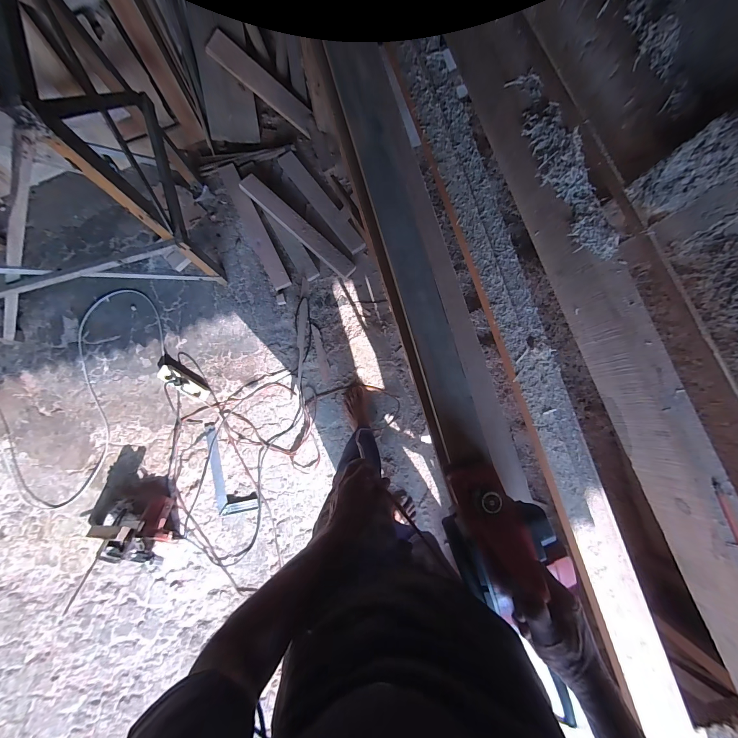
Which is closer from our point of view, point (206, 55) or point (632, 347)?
point (632, 347)

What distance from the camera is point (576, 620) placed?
1.178 ft

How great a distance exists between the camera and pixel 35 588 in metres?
1.195

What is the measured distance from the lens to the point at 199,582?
1.190 meters

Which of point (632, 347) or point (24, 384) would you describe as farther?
point (24, 384)

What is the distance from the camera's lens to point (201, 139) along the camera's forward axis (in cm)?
132.9

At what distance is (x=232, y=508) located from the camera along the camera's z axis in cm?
122.5

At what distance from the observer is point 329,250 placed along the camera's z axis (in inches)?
50.60

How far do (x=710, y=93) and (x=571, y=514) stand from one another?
2.779ft

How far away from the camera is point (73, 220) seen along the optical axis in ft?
4.511

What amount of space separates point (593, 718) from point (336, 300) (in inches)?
48.02

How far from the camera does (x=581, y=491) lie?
2.051ft

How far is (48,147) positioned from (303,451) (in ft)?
3.449

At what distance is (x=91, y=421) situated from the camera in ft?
4.038

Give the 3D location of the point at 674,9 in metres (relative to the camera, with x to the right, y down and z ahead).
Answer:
(0.607, -0.716, 0.618)

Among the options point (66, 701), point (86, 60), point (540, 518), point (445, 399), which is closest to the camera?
point (540, 518)

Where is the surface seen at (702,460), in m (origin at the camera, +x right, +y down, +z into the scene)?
(0.588, 0.162, 0.549)

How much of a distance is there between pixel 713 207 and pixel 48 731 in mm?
2537

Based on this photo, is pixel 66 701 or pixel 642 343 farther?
pixel 66 701

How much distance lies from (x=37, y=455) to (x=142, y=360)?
0.526 meters

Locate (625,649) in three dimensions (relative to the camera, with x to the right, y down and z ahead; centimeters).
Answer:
(49.0, 53.7, 59.5)

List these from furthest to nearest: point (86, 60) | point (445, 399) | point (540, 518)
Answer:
1. point (86, 60)
2. point (445, 399)
3. point (540, 518)

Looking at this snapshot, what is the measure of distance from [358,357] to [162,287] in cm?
86.6
